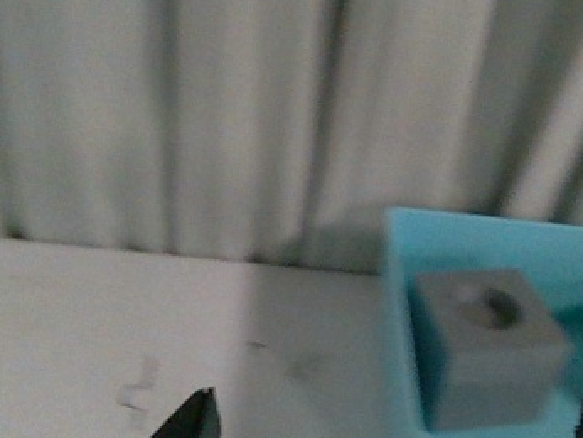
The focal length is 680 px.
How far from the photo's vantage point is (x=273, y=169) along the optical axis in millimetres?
565

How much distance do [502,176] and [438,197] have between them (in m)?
0.057

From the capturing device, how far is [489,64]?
1.672ft

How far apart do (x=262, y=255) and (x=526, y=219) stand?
0.785 feet

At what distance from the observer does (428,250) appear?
0.559 m

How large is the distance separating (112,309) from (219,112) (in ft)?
0.616

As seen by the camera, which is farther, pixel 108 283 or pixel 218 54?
pixel 108 283

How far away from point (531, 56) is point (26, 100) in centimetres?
38.8

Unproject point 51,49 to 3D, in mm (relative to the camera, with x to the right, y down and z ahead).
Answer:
(-174, -123, 504)

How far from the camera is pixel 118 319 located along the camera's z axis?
1.827 feet

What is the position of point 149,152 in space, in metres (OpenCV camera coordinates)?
(-0.117, -0.054, 0.565)

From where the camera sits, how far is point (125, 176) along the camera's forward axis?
1.898ft

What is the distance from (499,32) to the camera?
0.495 meters

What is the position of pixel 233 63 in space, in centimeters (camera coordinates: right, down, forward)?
(-4.2, -11.4, 50.2)

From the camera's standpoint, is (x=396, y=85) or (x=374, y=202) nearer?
(x=396, y=85)

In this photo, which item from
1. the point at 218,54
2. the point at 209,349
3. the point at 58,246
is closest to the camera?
the point at 218,54

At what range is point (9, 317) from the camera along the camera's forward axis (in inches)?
21.56

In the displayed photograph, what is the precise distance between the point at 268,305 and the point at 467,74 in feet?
0.827

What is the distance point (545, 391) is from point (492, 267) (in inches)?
5.10

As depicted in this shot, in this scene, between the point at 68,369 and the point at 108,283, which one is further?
the point at 108,283

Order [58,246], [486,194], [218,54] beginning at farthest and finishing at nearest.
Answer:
[58,246], [486,194], [218,54]

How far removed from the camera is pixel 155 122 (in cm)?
54.9

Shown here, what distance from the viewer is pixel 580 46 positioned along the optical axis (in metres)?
0.482
